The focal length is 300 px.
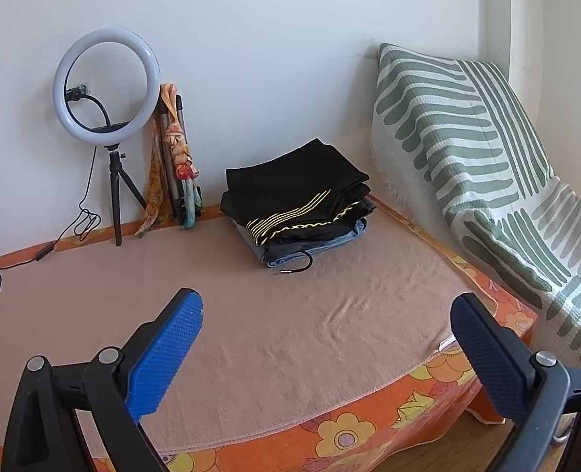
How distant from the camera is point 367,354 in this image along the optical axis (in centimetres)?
37.4

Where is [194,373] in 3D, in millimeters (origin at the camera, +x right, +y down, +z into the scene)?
(-131, 183, 355)

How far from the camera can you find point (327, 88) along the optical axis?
0.732m

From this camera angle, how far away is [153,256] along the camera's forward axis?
58.3cm

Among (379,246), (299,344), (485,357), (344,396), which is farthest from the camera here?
(379,246)

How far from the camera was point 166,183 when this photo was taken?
0.665 metres

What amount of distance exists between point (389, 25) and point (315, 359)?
34.16 inches

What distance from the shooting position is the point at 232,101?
668mm

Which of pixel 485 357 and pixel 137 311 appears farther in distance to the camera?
pixel 137 311

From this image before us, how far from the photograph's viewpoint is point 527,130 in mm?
753

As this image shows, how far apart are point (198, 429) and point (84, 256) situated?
0.505 meters

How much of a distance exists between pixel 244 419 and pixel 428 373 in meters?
0.238

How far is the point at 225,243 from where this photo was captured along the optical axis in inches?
24.49

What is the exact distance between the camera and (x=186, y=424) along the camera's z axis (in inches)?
11.35

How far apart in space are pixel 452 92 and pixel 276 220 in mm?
619

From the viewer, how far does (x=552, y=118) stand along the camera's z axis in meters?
0.880

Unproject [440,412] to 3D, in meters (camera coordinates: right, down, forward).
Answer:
(0.225, 0.288, 0.371)

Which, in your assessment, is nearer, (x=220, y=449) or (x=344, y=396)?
(x=220, y=449)

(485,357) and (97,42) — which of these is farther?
(97,42)

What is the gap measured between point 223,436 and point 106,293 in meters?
0.355

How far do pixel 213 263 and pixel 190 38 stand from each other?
50.4 centimetres

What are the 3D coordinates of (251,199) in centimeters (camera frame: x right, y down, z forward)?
(-7.9, -7.2, 59.9)

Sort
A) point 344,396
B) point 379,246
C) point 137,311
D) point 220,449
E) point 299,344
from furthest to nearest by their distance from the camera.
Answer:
point 379,246 → point 137,311 → point 299,344 → point 344,396 → point 220,449
